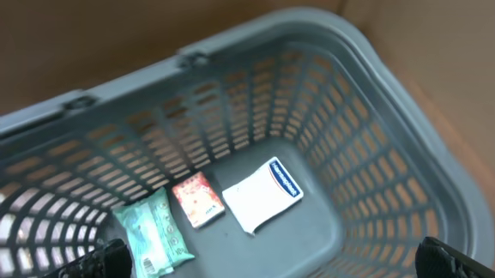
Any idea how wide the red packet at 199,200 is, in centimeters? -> 5.1 centimeters.
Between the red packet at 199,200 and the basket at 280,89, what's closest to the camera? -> The basket.
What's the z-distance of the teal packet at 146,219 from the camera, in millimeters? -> 410 millimeters.
